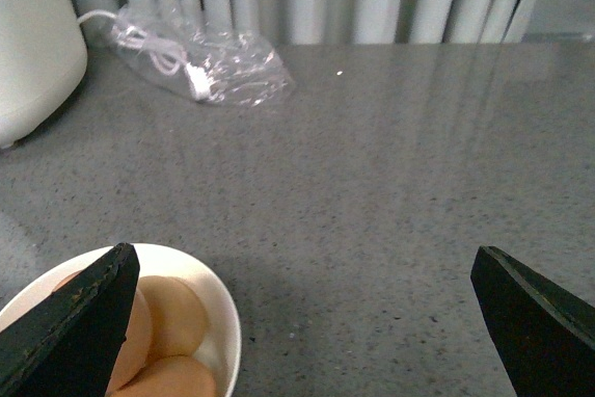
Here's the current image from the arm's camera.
1. Checking alignment with the white bowl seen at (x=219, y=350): does the arm go left or right? Answer in JSON.
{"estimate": "left"}
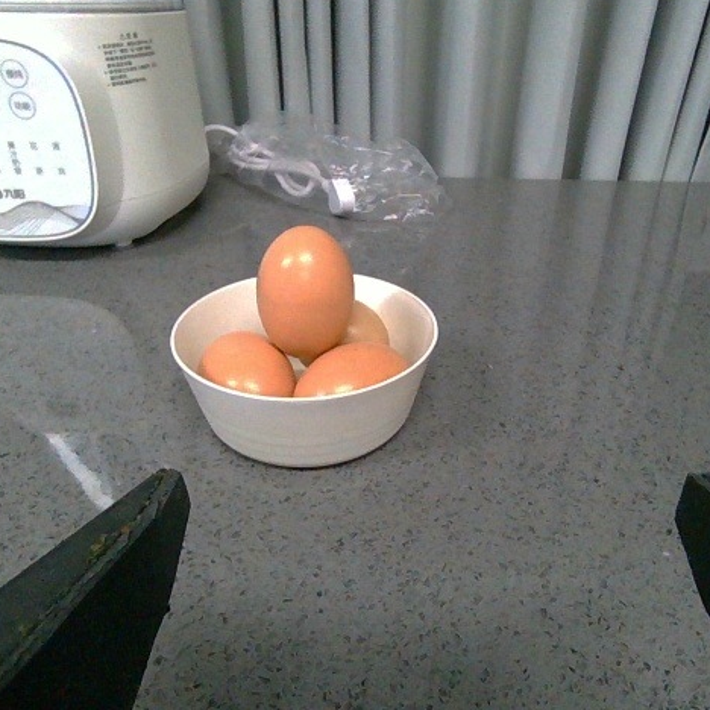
2. Checking alignment with the white bowl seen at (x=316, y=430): does the arm go left or right? Answer in JSON.
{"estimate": "left"}
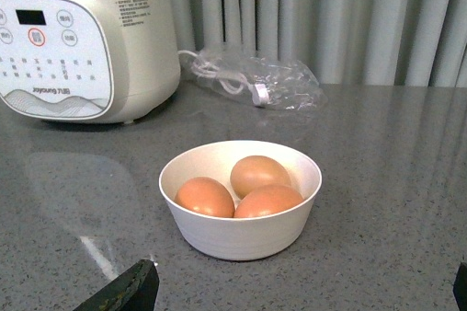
3. Checking alignment with the top egg seen at (x=254, y=171): does the arm go left or right? Answer in JSON.
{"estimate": "left"}
